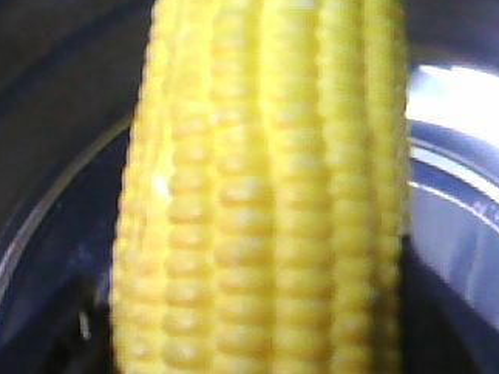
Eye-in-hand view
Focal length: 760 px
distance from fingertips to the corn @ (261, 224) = 2.5cm.
